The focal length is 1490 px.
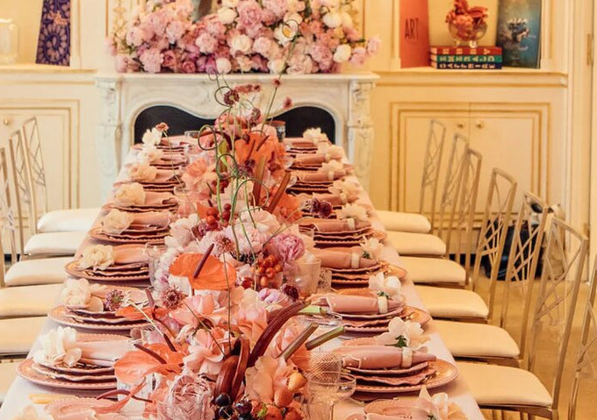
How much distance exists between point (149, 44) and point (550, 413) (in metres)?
4.14

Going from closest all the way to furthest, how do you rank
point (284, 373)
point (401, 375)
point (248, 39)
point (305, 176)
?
point (284, 373) → point (401, 375) → point (305, 176) → point (248, 39)

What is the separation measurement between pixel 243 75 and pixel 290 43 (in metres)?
0.30

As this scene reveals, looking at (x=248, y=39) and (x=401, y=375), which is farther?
(x=248, y=39)

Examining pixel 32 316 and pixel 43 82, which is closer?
pixel 32 316

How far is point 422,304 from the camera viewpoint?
3.85 metres

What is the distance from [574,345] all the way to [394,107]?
2.21m

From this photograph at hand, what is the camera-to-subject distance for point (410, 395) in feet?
9.92

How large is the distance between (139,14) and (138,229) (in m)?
3.25

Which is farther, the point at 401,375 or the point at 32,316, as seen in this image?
the point at 32,316

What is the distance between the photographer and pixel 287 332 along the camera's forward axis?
102 inches

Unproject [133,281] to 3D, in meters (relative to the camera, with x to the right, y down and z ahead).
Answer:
(-0.45, 0.19, 4.00)

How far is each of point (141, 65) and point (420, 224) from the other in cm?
210

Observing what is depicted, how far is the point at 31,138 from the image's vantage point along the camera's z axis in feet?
26.0

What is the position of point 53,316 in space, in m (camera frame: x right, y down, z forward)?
(-0.59, 0.25, 3.56)

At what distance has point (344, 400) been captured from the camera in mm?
2952

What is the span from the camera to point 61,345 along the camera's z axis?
312 cm

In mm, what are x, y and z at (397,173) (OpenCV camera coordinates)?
(554, -207, 8402)

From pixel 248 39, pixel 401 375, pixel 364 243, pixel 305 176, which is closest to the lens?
pixel 401 375

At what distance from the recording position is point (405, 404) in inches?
114

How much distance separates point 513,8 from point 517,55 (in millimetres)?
267

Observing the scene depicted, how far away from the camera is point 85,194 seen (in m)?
8.30

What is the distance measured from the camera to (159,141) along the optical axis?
6208 mm
